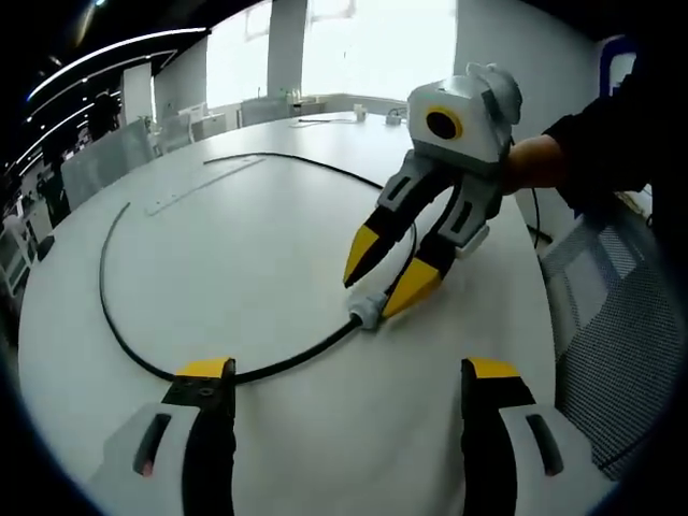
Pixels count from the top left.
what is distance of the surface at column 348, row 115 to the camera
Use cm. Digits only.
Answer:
135.3
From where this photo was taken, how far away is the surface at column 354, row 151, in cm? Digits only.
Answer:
55.4
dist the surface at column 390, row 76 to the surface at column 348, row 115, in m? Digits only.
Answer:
1.141
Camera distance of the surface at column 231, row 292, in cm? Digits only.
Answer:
18.3
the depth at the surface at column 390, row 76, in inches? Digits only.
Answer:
71.1
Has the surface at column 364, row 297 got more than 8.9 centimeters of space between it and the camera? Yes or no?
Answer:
yes
